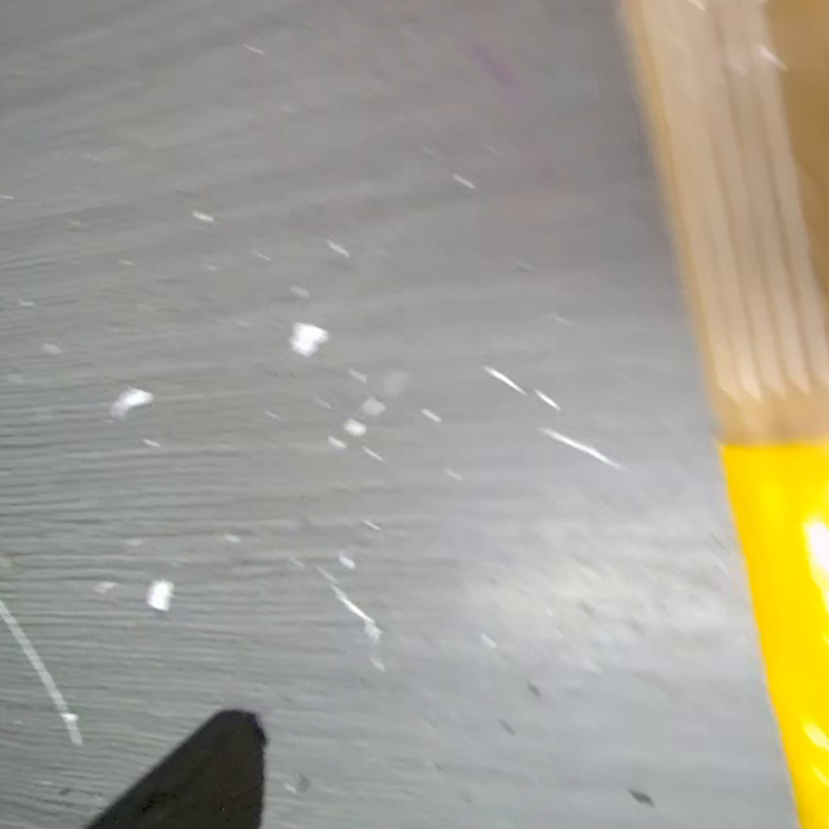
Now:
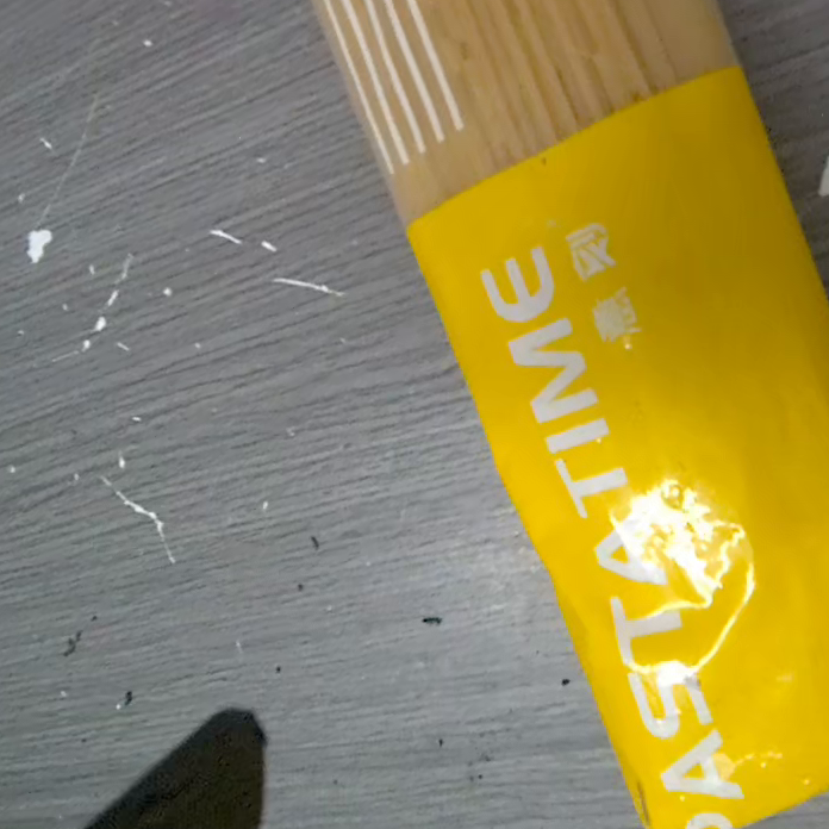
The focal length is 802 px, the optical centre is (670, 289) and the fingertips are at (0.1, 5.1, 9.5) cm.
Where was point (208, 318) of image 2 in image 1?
[469, 451]
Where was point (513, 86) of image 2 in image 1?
out of view
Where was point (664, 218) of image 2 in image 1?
out of view
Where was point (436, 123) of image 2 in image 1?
[799, 371]
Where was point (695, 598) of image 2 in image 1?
out of view
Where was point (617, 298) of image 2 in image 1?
out of view
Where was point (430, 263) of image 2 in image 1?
[750, 492]
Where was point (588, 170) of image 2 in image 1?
out of view
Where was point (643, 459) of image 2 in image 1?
out of view
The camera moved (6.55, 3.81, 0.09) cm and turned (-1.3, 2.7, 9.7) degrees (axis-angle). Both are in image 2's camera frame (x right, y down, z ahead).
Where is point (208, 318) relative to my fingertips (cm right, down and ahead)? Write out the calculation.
In image 1: (469, 451)
Lens distortion: small
Corrected for the turn = (469, 451) rotated by (1.3, -2.7, -9.7) degrees = (459, 469)
Parallax in x = 459 - 208 = 251 px
Pixels from centre = 459 - 670 = -211 px
Depth = (focal length × move right - pixels from centre × move ahead) / parallax = (802 × 6.55 - (-211) × 0.09) / 251 = (5253.1 - (-18.99)) / 251 = 5272.09 / 251 = 21.0 cm
Right of the camera = (x - centre x) × depth / focal length = (208 - 670) × 21.0 / 802 = -12.1 cm
Down from the camera = (y - centre y) × depth / focal length = (318 - 289) × 21.0 / 802 = 0.8 cm
Offset = (right, down, depth) - fingertips = (-12.1, 0.8, 21.0) - (0.1, 5.1, 9.5) = (-12.2, -4.3, 11.5) cm
Between the fingers? no
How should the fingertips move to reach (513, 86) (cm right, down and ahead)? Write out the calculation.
In image 1: out of view, so can't triangulate
Depth by eye ≈ 15.1 cm
Right of the camera ≈ -3.0 cm
Down from the camera ≈ -3.6 cm
Offset = (right, down, depth) - fingertips = (-3.0, -3.6, 15.1) - (0.1, 5.1, 9.5) = (-3.1, -8.7, 5.6) cm
Between the fingers? no
